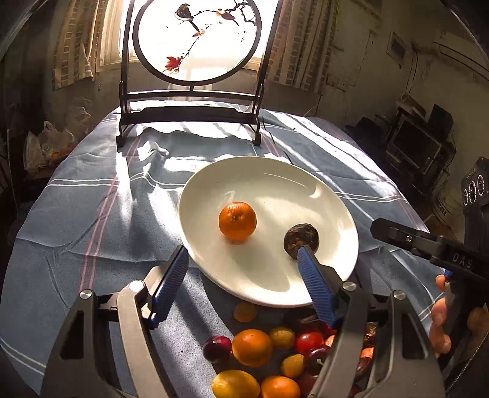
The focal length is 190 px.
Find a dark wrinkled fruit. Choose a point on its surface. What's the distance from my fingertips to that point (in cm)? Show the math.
Where the fingertips would meet: at (242, 250), depth ≈ 13.1 cm
Dark wrinkled fruit: at (300, 237), depth ≈ 21.3 cm
Ahead = object depth - fingertip depth = 21.3 - 13.1 = 8.2 cm
Right of the fingertips ≈ 6.9 cm
Down from the fingertips ≈ 0.8 cm
Straight-line distance = sqrt(ahead^2 + right^2 + down^2) = sqrt(8.2^2 + 6.9^2 + 0.8^2) = 10.7 cm
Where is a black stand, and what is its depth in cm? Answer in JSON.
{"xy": [195, 77], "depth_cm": 37.0}
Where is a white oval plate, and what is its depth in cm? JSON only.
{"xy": [275, 275], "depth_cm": 20.9}
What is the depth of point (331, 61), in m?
0.927
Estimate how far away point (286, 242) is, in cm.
22.0
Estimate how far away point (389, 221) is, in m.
0.125
